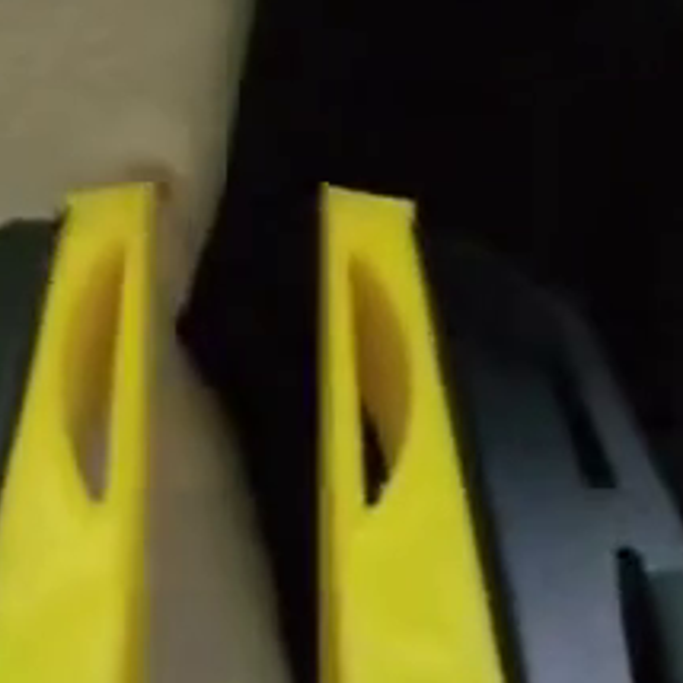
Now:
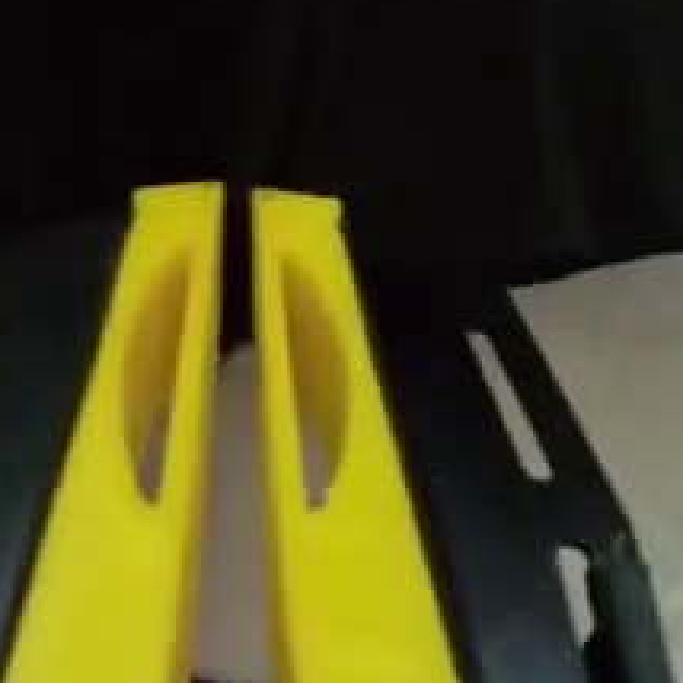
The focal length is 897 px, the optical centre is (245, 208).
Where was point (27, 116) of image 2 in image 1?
[275, 306]
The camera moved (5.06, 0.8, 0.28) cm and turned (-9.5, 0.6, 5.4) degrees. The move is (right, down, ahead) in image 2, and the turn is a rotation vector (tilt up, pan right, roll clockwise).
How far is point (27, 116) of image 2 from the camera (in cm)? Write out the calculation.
In image 1: (275, 306)
Lens distortion: small
With the camera's turn undone = (275, 306) rotated by (9.5, -0.6, -5.4) degrees = (268, 154)
Parallax in x = 268 - 27 = 241 px
Pixels from centre = 268 - 245 = 23 px
Depth = (focal length × move right - pixels from centre × move ahead) / parallax = (897 × 5.06 - 23 × 0.28) / 241 = (4538.82 - 6.44) / 241 = 4532.38 / 241 = 18.8 cm
